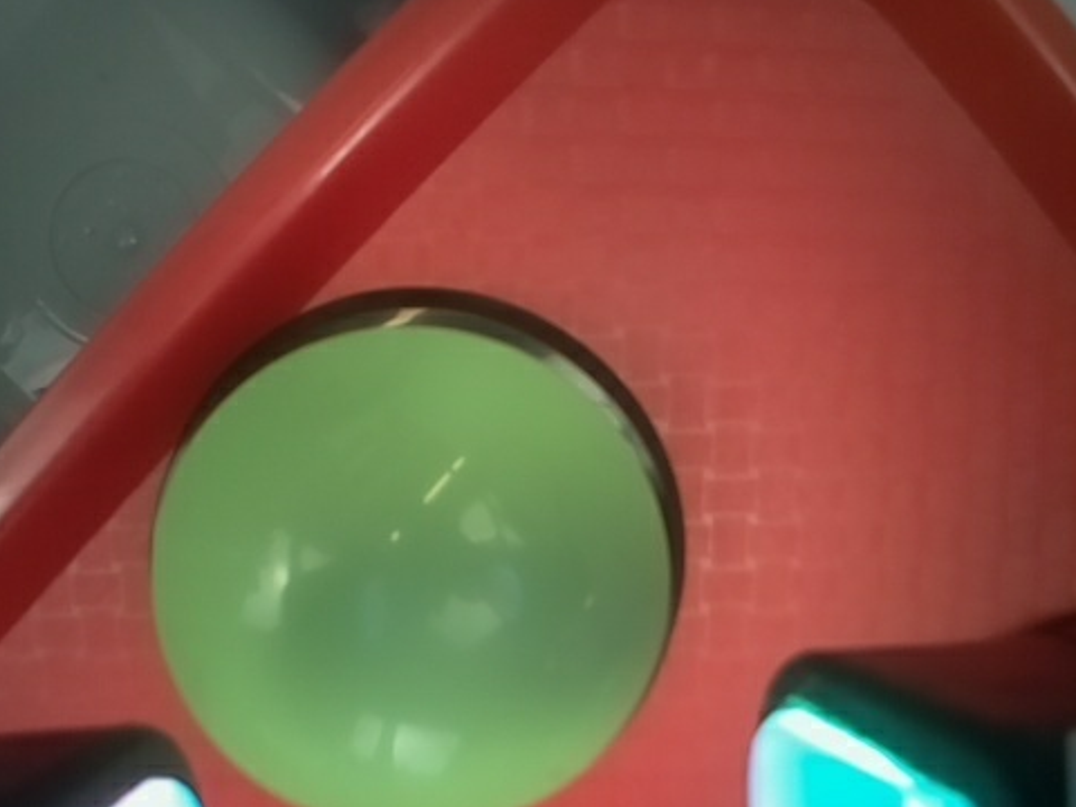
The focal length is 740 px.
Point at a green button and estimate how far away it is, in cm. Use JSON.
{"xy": [413, 583], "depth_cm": 9.7}
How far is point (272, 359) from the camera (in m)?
0.10
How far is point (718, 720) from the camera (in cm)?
13.6
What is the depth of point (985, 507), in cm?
13.3
